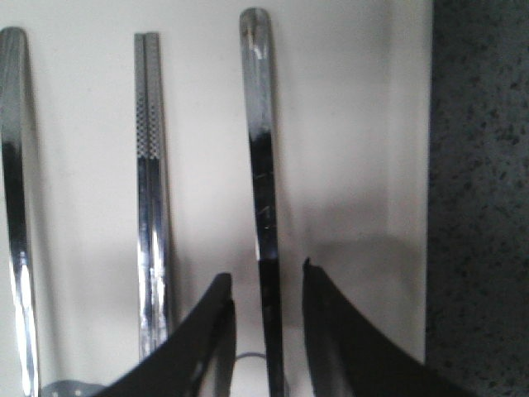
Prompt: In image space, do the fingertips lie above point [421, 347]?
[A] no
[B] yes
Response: [B]

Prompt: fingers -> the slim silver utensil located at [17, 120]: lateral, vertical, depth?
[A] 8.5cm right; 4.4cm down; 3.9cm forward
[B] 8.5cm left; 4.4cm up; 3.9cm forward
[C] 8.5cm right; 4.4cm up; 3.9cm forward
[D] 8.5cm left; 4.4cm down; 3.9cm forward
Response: [B]

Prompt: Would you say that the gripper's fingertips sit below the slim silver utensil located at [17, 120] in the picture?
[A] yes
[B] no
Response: [A]

